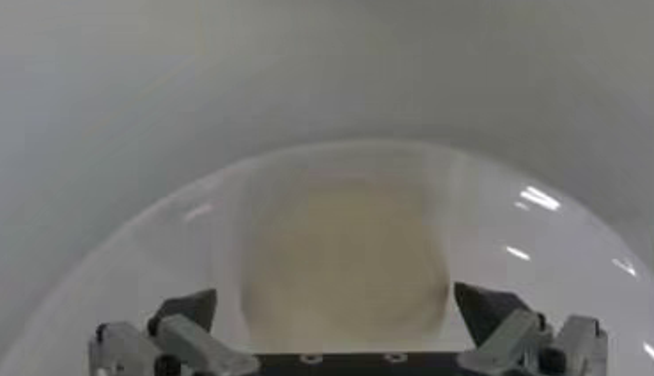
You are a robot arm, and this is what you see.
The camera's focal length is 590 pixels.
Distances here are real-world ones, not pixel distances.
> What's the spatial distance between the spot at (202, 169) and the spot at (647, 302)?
about 19.7 centimeters
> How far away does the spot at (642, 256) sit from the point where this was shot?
about 27.3 centimeters
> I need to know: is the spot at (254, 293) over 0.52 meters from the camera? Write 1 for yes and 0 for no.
0
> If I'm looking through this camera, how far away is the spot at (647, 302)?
about 25.2 centimeters
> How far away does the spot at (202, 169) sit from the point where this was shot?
about 24.2 centimeters
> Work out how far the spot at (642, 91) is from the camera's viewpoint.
about 27.5 centimeters
